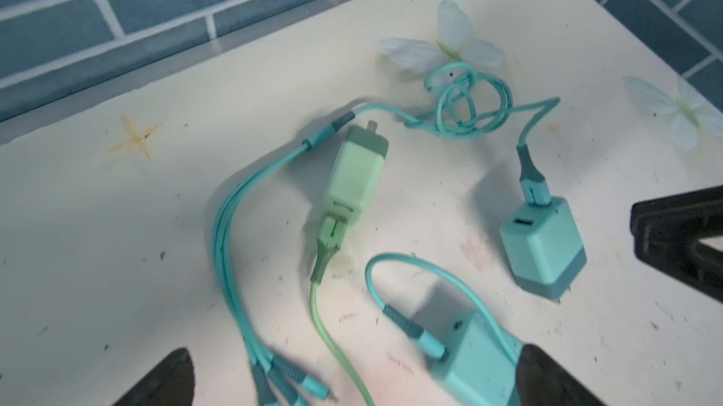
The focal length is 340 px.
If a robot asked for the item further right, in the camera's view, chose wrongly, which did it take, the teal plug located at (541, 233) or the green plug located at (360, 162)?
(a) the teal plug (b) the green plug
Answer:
b
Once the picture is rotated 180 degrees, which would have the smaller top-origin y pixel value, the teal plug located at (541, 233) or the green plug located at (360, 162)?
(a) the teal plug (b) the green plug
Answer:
a
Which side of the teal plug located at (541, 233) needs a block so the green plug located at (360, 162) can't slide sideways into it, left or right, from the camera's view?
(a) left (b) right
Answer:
a
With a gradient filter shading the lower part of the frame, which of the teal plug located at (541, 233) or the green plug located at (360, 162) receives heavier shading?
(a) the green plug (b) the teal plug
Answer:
b
